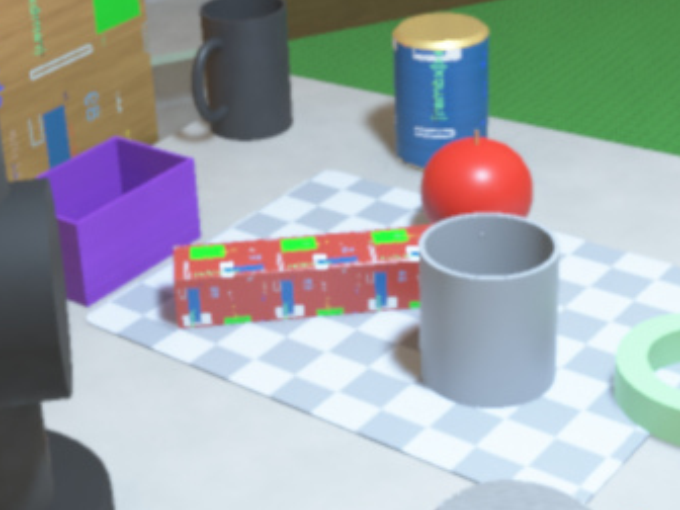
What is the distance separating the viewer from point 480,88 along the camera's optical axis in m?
1.134

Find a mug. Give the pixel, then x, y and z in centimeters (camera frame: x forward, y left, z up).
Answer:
[243,67], at (119.5, 7.9, 15.5)

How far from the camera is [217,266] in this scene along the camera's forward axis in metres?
0.953

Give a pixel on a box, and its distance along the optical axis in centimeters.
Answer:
(296,276), 94.8 centimeters

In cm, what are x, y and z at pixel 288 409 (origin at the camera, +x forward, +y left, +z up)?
(87.7, 3.1, -9.3)

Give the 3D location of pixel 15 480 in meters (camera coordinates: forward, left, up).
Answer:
(0.713, 0.160, -0.112)

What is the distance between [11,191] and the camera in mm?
676

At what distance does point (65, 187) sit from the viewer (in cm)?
105.2

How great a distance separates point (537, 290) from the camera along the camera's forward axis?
83.9 cm

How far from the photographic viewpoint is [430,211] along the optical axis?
102.3 cm

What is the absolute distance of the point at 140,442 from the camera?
85.2 centimetres

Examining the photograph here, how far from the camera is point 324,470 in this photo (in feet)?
2.702
